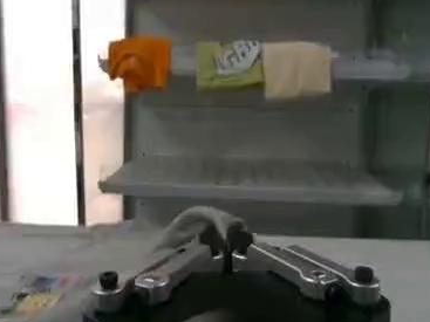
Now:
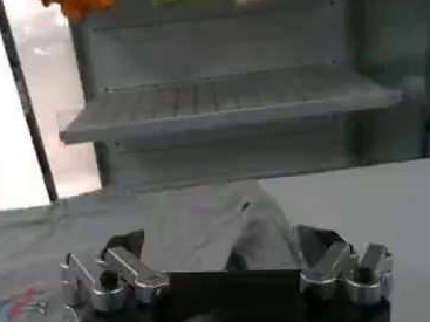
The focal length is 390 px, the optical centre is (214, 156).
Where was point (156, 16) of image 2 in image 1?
[198, 101]
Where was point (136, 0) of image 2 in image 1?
[184, 86]
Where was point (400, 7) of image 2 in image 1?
[405, 122]
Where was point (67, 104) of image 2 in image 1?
[109, 161]
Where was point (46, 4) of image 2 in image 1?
[112, 77]
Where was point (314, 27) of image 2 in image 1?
[333, 129]
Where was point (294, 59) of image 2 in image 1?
[313, 153]
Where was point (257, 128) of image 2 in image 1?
[271, 210]
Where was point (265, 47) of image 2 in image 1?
[288, 139]
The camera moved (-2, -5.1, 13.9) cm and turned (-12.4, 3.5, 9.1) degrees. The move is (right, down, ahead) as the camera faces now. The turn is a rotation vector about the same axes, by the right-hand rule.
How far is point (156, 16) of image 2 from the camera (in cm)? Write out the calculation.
Same point in image 1: (198, 101)
Lens distortion: small
Without the rotation = (198, 101) rotated by (12.4, -3.5, -9.1) degrees = (156, 16)
Shift in x = 156 − 156 = 0 px, too small to triangulate
Depth ≈ 127.6 cm
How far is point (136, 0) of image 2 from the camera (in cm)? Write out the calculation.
Same point in image 1: (184, 86)
Lens distortion: small
Without the rotation = (184, 86) rotated by (12.4, -3.5, -9.1) degrees = (139, 1)
Shift in x = 139 − 136 = 3 px, too small to triangulate
Depth ≈ 124.9 cm
